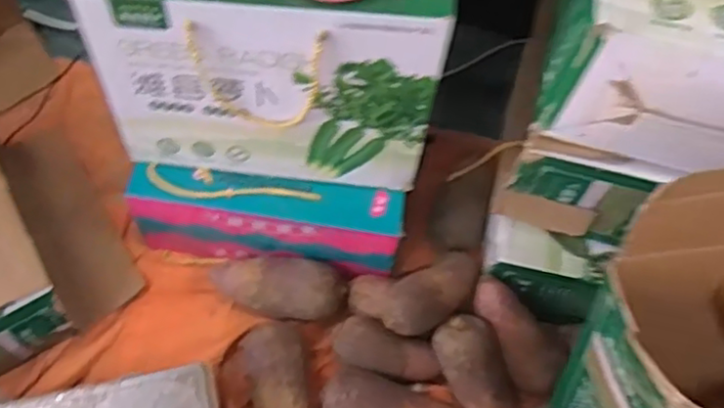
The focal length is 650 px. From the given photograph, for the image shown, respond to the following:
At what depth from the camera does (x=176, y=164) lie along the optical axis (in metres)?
0.80

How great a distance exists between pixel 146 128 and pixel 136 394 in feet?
0.99

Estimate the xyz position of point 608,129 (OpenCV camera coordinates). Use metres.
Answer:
(0.218, -0.068, 0.633)

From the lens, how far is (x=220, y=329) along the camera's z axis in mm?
826

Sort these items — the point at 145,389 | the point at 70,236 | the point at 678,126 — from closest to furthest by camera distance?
the point at 678,126 → the point at 145,389 → the point at 70,236

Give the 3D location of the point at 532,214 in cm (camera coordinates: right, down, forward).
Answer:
(19.0, 1.2, 79.5)

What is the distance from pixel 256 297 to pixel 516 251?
0.32 m

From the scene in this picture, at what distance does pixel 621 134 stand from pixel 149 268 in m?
0.59

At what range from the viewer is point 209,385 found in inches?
27.97

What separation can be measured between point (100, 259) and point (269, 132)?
39.5 cm

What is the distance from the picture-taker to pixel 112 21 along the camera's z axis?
1.955ft

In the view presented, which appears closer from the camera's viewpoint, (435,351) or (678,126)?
(678,126)

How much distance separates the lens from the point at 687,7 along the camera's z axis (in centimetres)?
55.2

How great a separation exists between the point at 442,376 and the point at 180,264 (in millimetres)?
372

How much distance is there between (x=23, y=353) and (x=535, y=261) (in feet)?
2.02

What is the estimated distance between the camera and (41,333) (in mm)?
722

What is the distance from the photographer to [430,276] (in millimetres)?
792

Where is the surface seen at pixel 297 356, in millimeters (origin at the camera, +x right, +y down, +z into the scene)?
(-79, 178, 755)

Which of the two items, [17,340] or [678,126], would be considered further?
[17,340]

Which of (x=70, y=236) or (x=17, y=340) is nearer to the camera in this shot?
(x=17, y=340)

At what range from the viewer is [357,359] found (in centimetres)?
77.7

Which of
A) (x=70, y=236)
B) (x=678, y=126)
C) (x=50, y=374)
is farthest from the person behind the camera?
(x=70, y=236)

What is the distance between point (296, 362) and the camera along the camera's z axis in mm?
752
